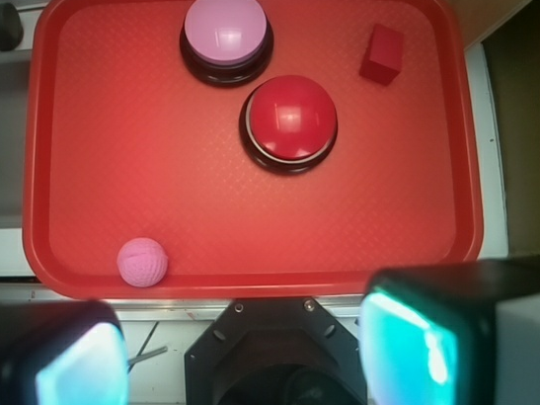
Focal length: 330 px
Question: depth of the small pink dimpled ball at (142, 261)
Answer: About 254 millimeters

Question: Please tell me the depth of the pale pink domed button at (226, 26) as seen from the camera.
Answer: About 284 millimeters

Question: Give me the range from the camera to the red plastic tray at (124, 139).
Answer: About 299 millimeters

